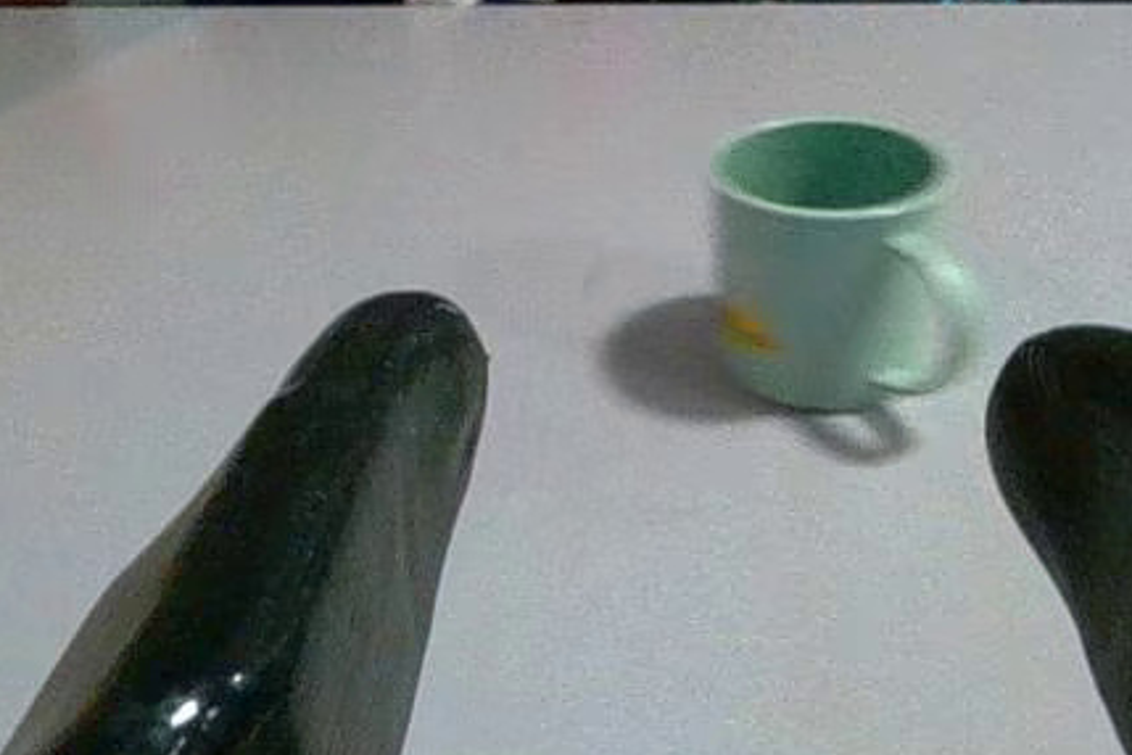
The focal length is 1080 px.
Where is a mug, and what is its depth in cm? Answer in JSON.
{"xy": [832, 260], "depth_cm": 33.2}
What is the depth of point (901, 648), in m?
0.28
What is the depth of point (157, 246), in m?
0.49
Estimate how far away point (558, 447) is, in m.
0.35
